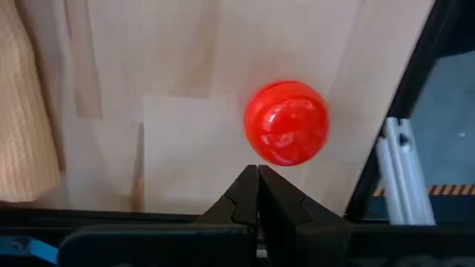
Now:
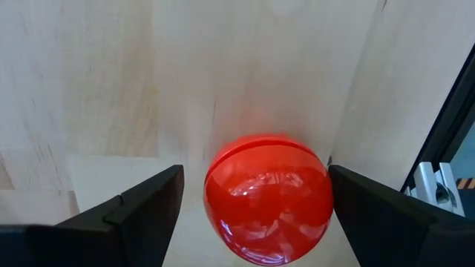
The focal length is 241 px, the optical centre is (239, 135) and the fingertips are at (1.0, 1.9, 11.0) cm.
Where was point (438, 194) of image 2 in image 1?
[401, 140]
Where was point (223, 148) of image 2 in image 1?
[255, 93]
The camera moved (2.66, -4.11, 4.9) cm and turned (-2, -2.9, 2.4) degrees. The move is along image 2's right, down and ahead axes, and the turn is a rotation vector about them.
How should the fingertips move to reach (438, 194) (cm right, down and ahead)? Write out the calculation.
Same point in image 1: (401, 140)
Lens distortion: small
With the camera's turn undone = (401, 140) rotated by (2, 2.9, -2.4) degrees = (419, 124)
Parallax in y = 124 − 194 = -70 px
Pixels from centre = 124 − 135 = -11 px
Depth = (focal length × move down − pixels from centre × move ahead) / parallax = (241 × (-4.11) − (-11) × 4.9) / (-70) = (-990.51 − (-53.9)) / (-70) = -936.61 / (-70) = 13.4 cm
Right of the camera = (x − centre x) × depth / focal length = (438 − 239) × 13.4 / 241 = 11.1 cm
Down from the camera = (y − centre y) × depth / focal length = (194 − 135) × 13.4 / 241 = 3.3 cm
Offset = (right, down, depth) − fingertips = (11.1, 3.3, 13.4) − (1.0, 1.9, 11.0) = (10.1, 1.4, 2.4) cm
If I closed now, would that point be between the fingertips? no
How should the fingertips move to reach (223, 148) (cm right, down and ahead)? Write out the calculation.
Same point in image 1: (255, 93)
Lens distortion: small
With the camera's turn undone = (255, 93) rotated by (2, 2.9, -2.4) degrees = (265, 83)
Parallax in y = 83 − 148 = -65 px
Pixels from centre = 83 − 135 = -52 px
Depth = (focal length × move down − pixels from centre × move ahead) / parallax = (241 × (-4.11) − (-52) × 4.9) / (-65) = (-990.51 − (-254.8)) / (-65) = -735.71 / (-65) = 11.3 cm
Right of the camera = (x − centre x) × depth / focal length = (223 − 239) × 11.3 / 241 = -0.8 cm
Down from the camera = (y − centre y) × depth / focal length = (148 − 135) × 11.3 / 241 = 0.6 cm
Offset = (right, down, depth) − fingertips = (-0.8, 0.6, 11.3) − (1.0, 1.9, 11.0) = (-1.8, -1.3, 0.3) cm
If I closed now, would that point be between the fingertips? maybe
